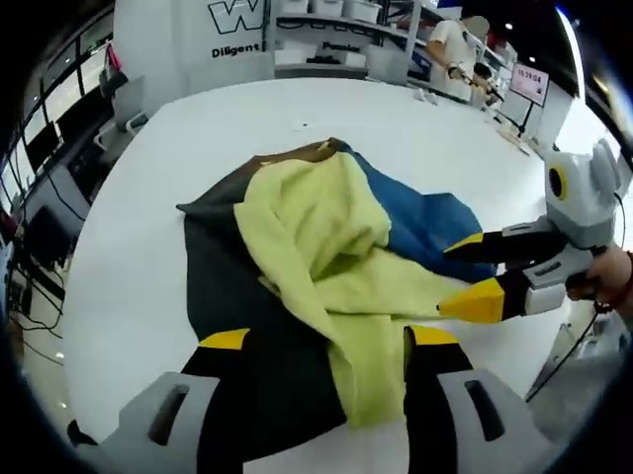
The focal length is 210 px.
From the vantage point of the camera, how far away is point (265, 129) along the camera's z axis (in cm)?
36.4

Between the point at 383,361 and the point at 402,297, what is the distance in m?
0.060

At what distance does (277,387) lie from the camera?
0.406ft

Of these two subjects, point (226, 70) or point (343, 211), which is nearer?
point (343, 211)

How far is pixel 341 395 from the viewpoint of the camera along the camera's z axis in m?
0.123

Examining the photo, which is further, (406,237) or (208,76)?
(208,76)

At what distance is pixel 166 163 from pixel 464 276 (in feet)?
1.606

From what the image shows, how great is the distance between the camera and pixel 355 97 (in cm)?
57.2

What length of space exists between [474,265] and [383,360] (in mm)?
150

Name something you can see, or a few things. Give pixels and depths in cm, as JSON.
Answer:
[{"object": "white worktop", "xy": [198, 139], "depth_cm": 33.9}, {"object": "brown collar", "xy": [295, 154], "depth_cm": 29.9}]

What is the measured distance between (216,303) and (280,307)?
57mm

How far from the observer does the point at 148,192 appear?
24.3 centimetres

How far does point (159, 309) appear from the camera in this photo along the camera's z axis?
0.490ft

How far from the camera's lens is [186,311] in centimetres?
15.4

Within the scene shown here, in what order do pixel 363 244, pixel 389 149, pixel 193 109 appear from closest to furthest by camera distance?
pixel 363 244 → pixel 389 149 → pixel 193 109

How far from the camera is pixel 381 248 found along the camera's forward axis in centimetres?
19.3

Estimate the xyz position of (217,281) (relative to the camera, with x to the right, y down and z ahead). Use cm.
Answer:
(-9.4, 4.1, 16.9)

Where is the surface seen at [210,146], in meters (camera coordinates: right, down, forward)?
(-0.204, -0.166, 0.320)
